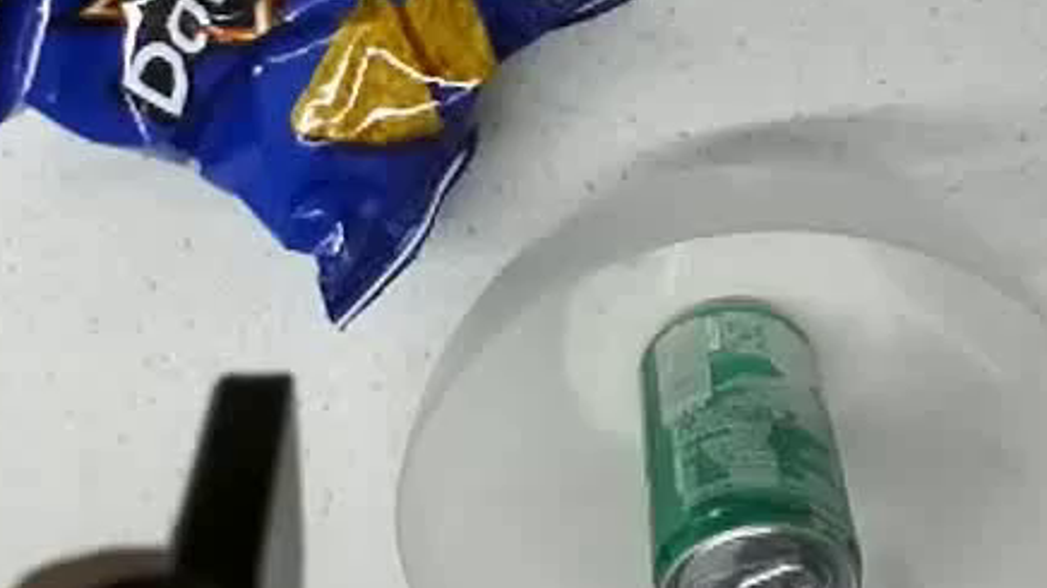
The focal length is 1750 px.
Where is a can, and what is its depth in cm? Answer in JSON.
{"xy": [750, 438], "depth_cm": 48.8}
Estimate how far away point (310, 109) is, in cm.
46.9
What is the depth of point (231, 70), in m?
0.468
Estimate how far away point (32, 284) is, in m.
0.557
